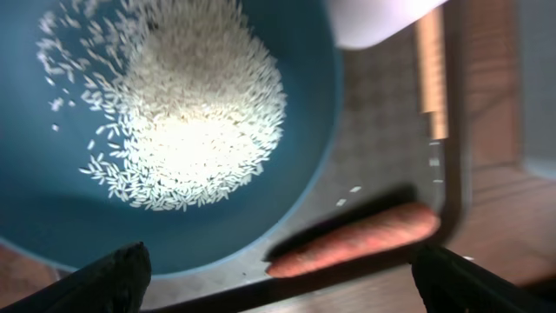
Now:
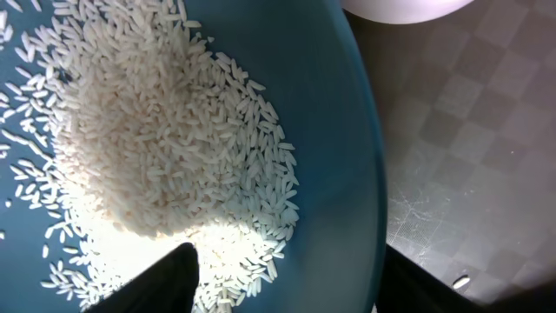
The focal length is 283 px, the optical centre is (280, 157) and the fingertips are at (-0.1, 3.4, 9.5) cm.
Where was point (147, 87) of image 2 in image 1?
[214, 46]
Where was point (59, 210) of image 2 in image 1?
[114, 114]
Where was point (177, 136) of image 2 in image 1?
[225, 77]
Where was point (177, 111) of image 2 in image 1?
[229, 63]
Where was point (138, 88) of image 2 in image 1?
[209, 45]
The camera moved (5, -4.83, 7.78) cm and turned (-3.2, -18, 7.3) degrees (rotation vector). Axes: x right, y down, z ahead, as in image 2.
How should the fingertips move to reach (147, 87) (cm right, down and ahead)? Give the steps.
Match in image 1: (214, 46)
Lens distortion: small
With the camera's turn undone = (214, 46) rotated by (3.2, 18, -7.3) degrees = (289, 35)
Parallax in x = 289 - 147 = 142 px
Pixels from centre = 289 - 280 = 9 px
Depth = (focal length × move right - pixels from centre × move ahead) / parallax = (283 × 5 - 9 × 7.78) / 142 = (1415 - 70.02) / 142 = 1344.98 / 142 = 9.5 cm
Right of the camera = (x - centre x) × depth / focal length = (147 - 280) × 9.5 / 283 = -4.5 cm
Down from the camera = (y - centre y) × depth / focal length = (87 - 157) × 9.5 / 283 = -2.3 cm
Offset = (right, down, depth) - fingertips = (-4.5, -2.3, 9.5) - (-0.1, 3.4, 9.5) = (-4.4, -5.7, 0.0) cm
Between the fingers? no
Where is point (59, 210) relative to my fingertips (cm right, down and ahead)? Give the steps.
Match in image 1: (114, 114)
Lens distortion: small
With the camera's turn undone = (114, 114) rotated by (3.2, 18, -7.3) degrees = (212, 118)
Parallax in x = 212 - 59 = 153 px
Pixels from centre = 212 - 280 = -68 px
Depth = (focal length × move right - pixels from centre × move ahead) / parallax = (283 × 5 - (-68) × 7.78) / 153 = (1415 - (-529.04)) / 153 = 1944.04 / 153 = 12.7 cm
Right of the camera ≈ -10.1 cm
Down from the camera ≈ 2.4 cm
Offset = (right, down, depth) - fingertips = (-10.1, 2.4, 12.7) - (-0.1, 3.4, 9.5) = (-10.0, -1.0, 3.2) cm
Between the fingers? no
